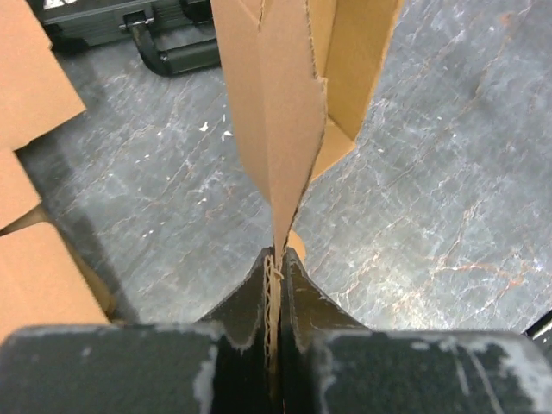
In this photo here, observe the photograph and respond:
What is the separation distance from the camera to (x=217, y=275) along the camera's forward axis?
363 millimetres

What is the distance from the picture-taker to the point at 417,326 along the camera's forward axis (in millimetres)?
354

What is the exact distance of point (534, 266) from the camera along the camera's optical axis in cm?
36.2

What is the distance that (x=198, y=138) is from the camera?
1.261 feet

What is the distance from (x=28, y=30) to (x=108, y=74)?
0.081 m

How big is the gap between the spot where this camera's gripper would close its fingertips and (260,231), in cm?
22.1

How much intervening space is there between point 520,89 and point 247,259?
34.0 cm

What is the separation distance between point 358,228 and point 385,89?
15.2 cm

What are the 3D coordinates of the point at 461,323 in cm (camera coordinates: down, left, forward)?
(11.3, -17.9, 35.4)

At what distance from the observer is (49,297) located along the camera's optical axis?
0.319m

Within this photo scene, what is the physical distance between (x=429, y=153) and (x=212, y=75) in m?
0.241

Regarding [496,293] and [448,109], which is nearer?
[496,293]

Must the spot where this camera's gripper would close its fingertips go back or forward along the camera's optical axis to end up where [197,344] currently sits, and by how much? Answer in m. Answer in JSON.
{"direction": "back", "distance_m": 0.117}

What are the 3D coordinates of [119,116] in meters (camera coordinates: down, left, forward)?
(-0.093, 0.162, 0.388)

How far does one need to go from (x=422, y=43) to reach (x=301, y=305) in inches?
15.83

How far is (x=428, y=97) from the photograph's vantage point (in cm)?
39.0

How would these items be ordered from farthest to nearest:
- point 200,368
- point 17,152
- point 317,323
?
point 17,152 → point 317,323 → point 200,368

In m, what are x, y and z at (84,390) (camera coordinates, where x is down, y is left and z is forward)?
(0.015, 0.016, 0.030)

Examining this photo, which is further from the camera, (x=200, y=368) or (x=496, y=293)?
(x=496, y=293)

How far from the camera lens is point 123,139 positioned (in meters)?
0.385

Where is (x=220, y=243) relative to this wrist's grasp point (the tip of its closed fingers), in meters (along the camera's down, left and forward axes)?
(0.017, 0.056, 0.218)

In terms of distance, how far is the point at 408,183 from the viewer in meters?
0.376

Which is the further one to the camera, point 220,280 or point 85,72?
point 85,72

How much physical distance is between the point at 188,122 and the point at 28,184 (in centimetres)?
15.3

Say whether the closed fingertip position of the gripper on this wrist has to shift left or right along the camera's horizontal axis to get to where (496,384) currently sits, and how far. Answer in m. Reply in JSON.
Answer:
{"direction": "right", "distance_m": 0.017}

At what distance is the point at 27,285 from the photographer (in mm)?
320

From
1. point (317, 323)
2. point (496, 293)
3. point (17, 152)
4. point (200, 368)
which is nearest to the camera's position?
point (200, 368)
